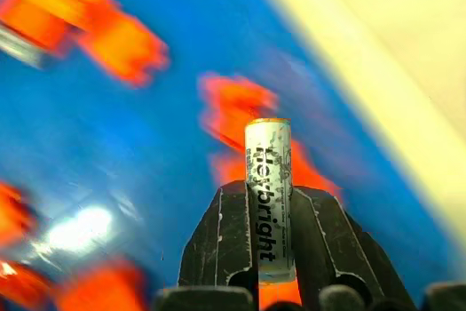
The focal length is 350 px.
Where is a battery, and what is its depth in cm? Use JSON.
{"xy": [267, 135], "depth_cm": 10.4}
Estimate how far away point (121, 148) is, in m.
0.19
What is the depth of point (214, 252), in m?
0.07
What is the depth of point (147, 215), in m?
0.18
